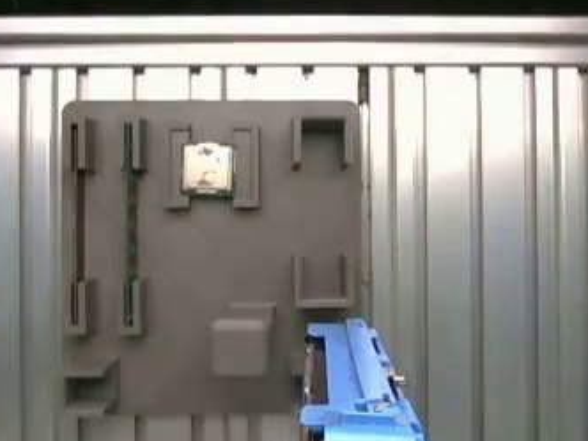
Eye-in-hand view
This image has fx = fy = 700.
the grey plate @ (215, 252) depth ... 48 centimeters
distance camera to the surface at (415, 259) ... 49 centimeters
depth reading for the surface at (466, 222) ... 49 centimeters
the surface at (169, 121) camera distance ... 48 centimeters
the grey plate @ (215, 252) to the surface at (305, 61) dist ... 15 centimeters
